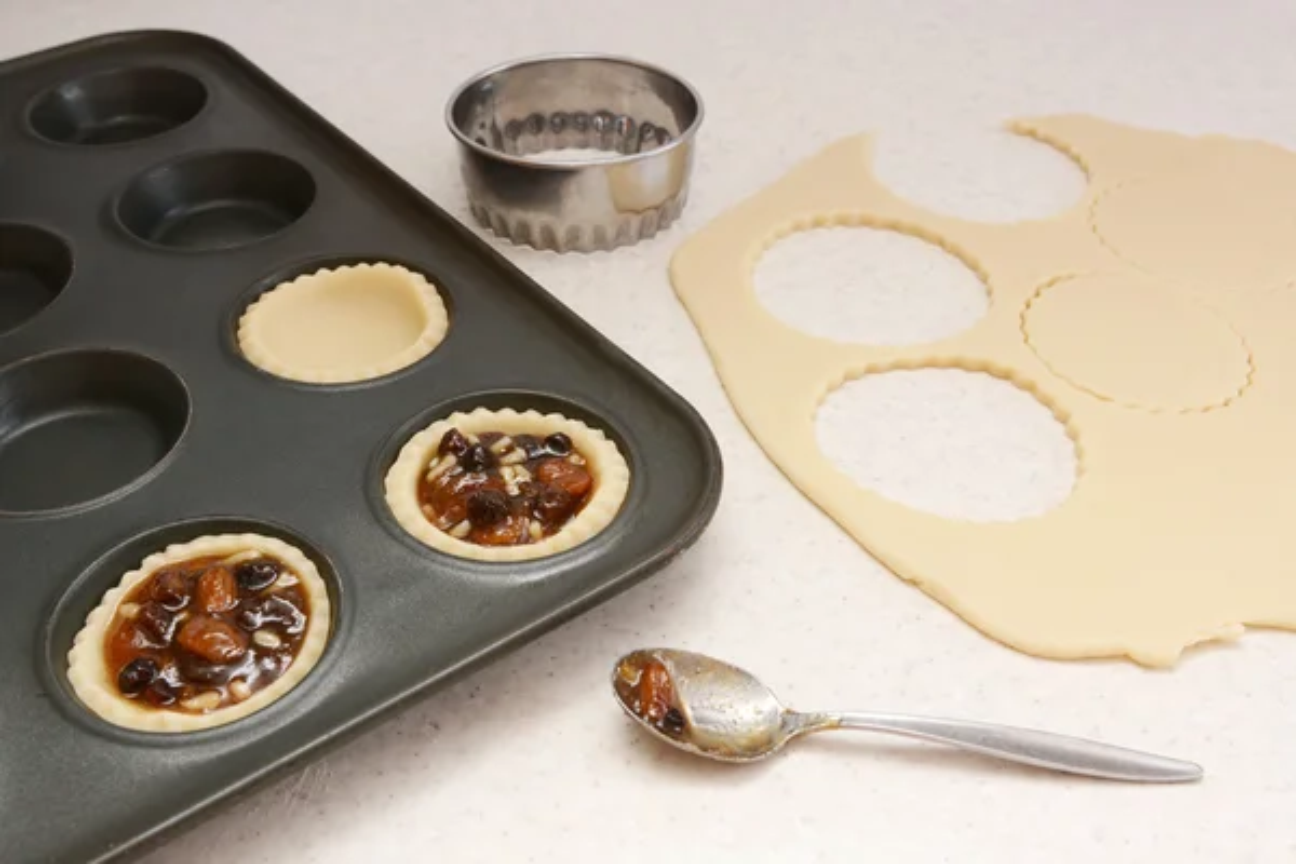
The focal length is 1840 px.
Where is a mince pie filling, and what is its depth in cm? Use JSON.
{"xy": [206, 631], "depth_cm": 44.2}
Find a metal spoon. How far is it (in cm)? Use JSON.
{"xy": [763, 722], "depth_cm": 44.4}
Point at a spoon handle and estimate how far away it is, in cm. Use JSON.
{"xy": [1018, 744], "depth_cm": 43.8}
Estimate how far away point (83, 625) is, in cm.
45.6
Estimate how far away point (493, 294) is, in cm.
55.9
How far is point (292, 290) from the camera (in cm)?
56.2
